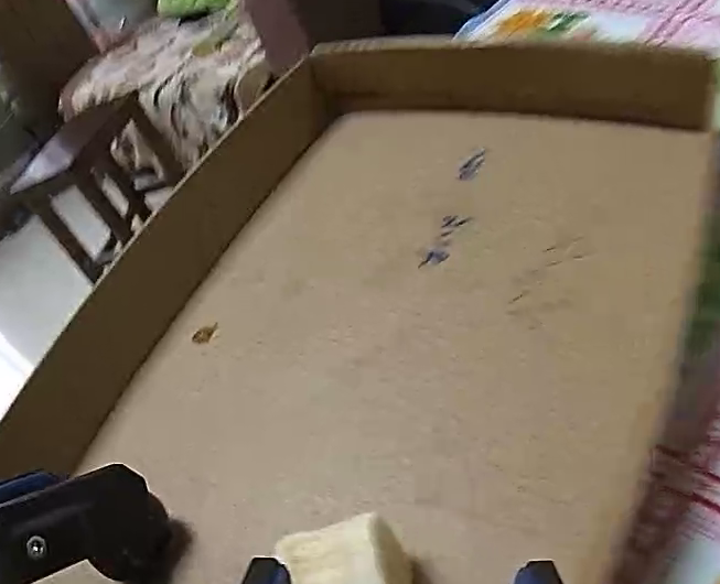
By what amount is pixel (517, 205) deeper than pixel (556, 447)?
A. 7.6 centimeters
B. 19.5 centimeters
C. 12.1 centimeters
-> A
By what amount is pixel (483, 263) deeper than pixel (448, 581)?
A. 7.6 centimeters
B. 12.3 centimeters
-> A
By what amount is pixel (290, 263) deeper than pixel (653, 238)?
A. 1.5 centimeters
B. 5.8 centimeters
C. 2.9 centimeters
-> B
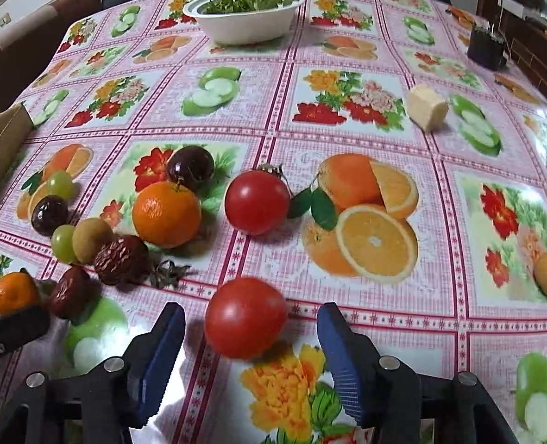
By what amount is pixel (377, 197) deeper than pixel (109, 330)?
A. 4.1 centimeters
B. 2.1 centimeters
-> A
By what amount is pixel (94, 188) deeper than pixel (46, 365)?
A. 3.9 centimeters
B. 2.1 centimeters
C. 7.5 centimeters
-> C
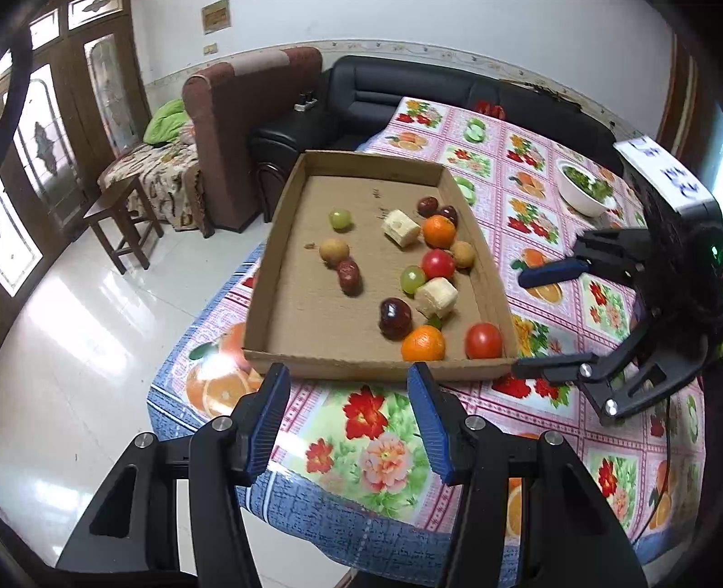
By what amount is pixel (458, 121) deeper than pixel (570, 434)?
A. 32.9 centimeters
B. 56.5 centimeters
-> A
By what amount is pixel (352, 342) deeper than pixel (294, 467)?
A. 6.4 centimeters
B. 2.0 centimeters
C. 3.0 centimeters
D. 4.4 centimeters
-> A
